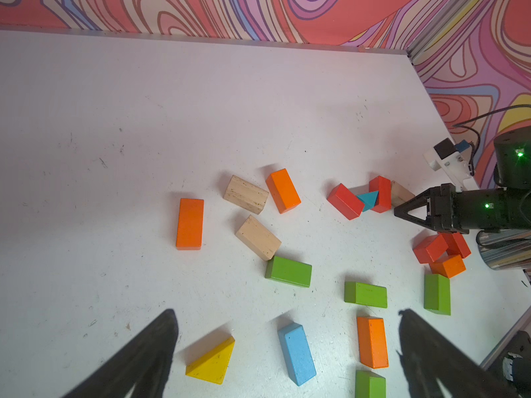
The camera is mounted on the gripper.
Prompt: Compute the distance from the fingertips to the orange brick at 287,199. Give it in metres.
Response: It's 0.259 metres.

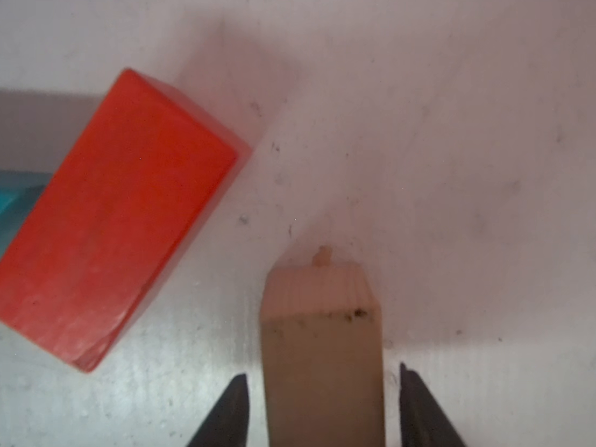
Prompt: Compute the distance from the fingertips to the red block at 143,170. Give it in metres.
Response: It's 0.070 metres.

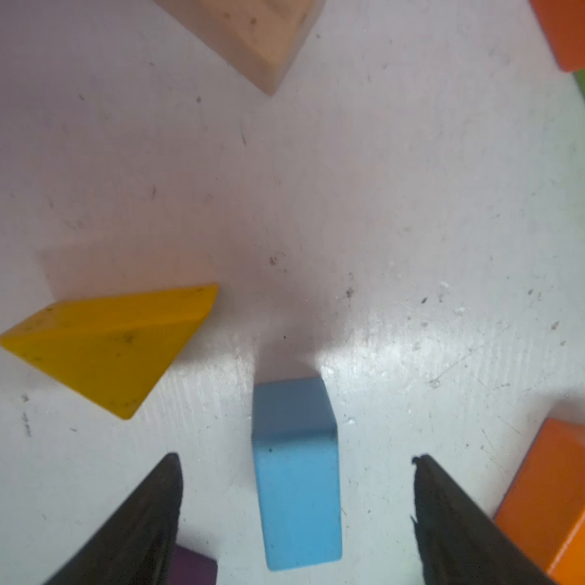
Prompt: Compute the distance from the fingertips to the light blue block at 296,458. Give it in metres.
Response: It's 0.013 metres.

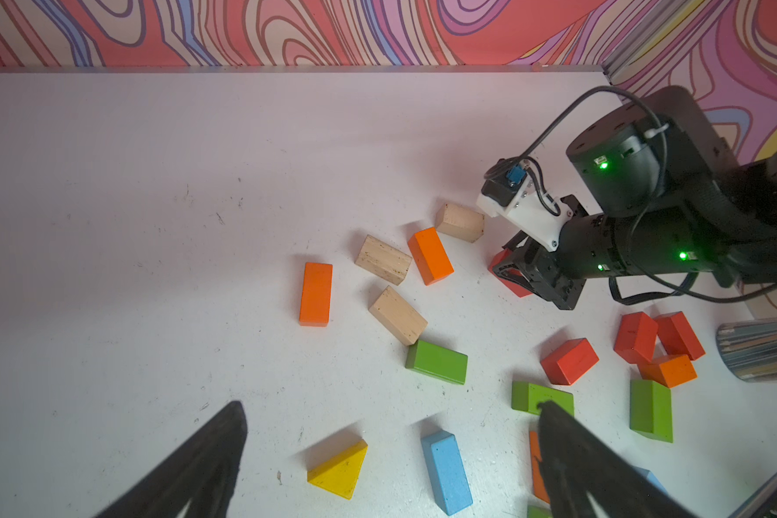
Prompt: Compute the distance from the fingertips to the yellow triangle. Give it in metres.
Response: It's 0.218 metres.

